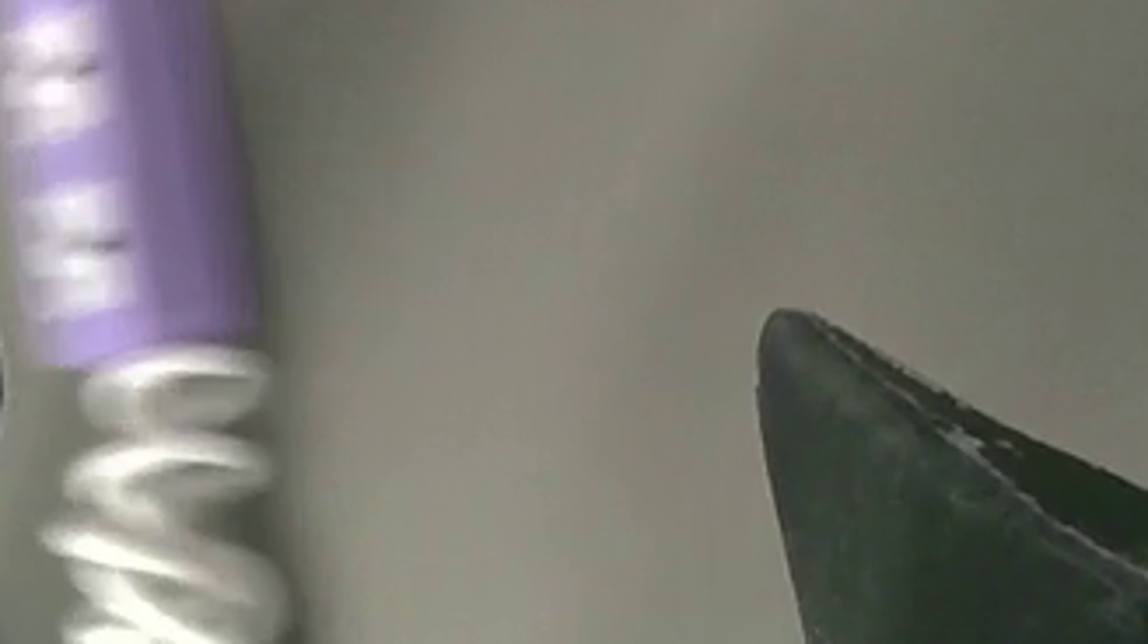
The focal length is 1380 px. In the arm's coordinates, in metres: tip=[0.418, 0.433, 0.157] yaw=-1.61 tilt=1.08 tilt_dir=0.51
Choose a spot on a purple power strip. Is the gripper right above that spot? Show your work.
Purple power strip: pixel (120, 159)
Going straight down, the gripper lands at: (909, 255)
Gap right in the picture: about -0.207 m
Gap up in the picture: about 0.013 m
Picture right, in the arm's axes = (cos(yaw), sin(yaw)) = (cos(-1.61), sin(-1.61)) = (-0.039, -0.999)
Picture up, in the arm's axes = (-sin(yaw), cos(yaw)) = (0.999, -0.039)
Move = gap right * picture right + gap up * picture up = -0.207 * (-0.039, -0.999) + 0.013 * (0.999, -0.039) = (0.021, 0.206) m
New position = tip + move = (0.418, 0.433) + (0.021, 0.206) = (0.439, 0.639) m
Distance to move = sqrt(0.021^2 + 0.206^2) = 0.207 m
Lined up (within 0.02 m)? 0.207 >= 0.02, so no
